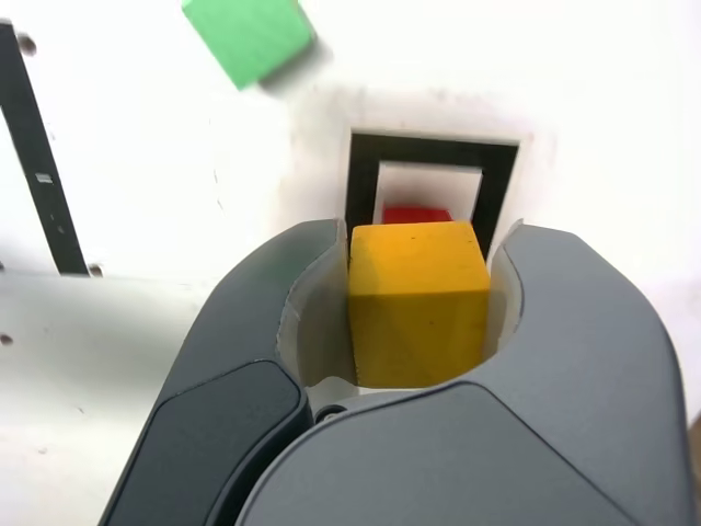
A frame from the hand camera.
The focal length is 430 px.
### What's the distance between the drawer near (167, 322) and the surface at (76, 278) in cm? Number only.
Not in frame

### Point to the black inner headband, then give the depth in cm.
No black inner headband in view

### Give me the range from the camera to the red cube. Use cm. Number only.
26.4

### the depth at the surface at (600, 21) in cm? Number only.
21.3

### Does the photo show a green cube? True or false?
True

